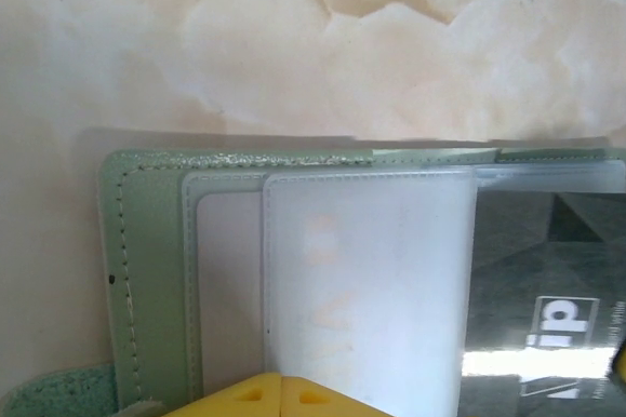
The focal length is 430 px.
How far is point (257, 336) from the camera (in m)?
0.088
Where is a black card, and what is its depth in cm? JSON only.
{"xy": [545, 416], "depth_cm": 11.6}
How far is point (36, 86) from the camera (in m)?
0.071
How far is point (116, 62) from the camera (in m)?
0.075
